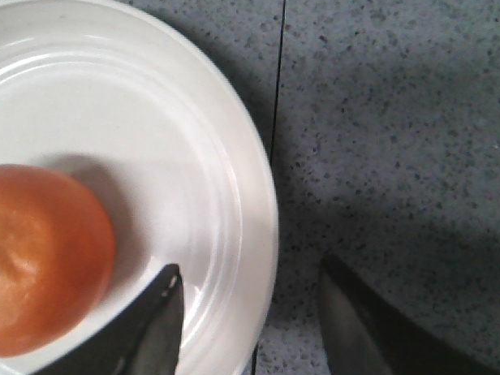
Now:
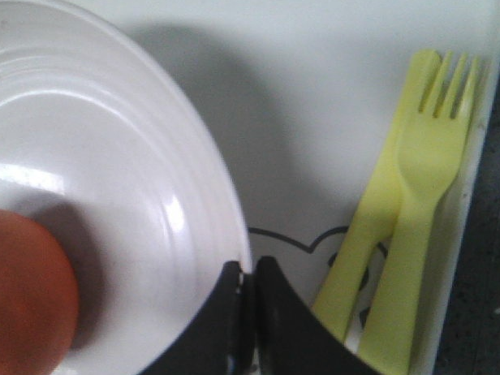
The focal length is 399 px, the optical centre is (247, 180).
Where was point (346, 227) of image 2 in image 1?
out of view
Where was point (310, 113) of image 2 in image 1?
out of view
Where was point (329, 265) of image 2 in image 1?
out of view
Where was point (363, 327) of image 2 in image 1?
out of view
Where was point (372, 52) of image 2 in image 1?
out of view
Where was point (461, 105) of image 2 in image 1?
out of view
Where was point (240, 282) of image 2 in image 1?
on the gripper
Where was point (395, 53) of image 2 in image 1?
out of view
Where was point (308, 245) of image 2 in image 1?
out of view
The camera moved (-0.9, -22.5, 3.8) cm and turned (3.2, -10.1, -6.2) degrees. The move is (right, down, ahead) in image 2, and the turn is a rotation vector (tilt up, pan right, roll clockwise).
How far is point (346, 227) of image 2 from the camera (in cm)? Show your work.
Same point in image 1: out of view, so can't triangulate
Depth ≈ 16.9 cm
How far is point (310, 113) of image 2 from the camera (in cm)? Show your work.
Same point in image 1: out of view, so can't triangulate
Depth ≈ 18.1 cm
